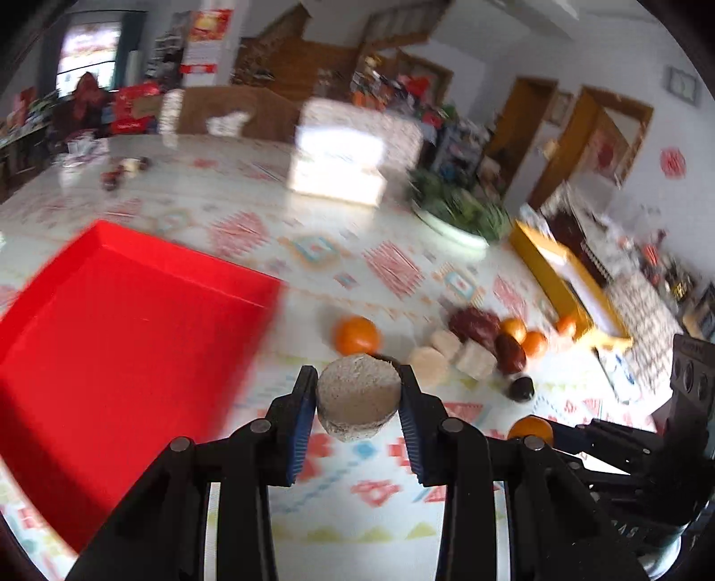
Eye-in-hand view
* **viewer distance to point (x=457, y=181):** 342.9cm.
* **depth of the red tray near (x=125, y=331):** 15.6cm.
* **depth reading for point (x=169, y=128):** 62.6cm.
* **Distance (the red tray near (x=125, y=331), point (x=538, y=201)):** 306.8cm.
